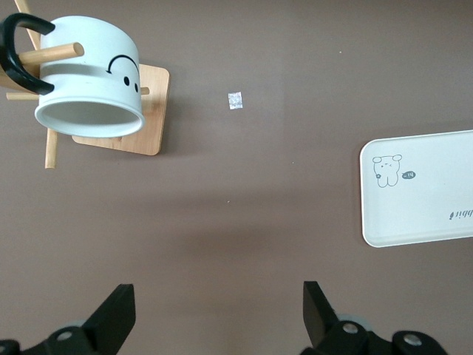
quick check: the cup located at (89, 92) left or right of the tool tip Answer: left
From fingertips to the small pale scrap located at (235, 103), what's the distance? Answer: about 43.1 cm
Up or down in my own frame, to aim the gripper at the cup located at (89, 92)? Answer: up
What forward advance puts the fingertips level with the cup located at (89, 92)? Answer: about 9.0 cm
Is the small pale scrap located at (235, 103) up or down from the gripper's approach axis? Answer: up
